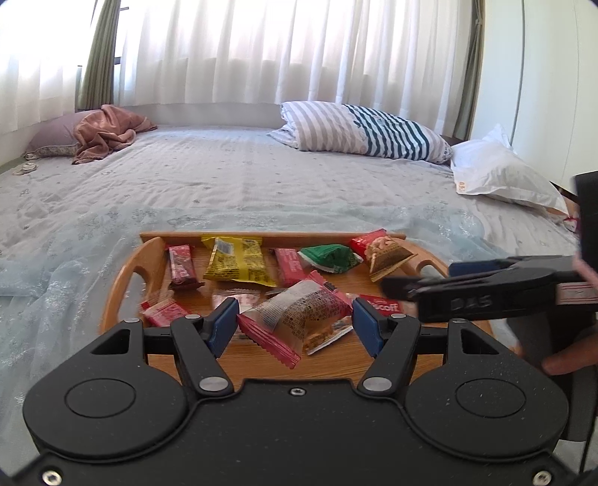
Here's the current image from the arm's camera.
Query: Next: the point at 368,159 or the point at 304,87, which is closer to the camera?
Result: point at 368,159
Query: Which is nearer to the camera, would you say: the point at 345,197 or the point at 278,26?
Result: point at 345,197
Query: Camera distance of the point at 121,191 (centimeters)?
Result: 48.5
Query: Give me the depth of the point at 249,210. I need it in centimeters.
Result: 45.9
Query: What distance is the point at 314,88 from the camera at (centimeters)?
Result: 140.3
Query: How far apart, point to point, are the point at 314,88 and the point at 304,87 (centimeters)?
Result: 5.7
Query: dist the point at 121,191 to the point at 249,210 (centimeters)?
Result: 28.5
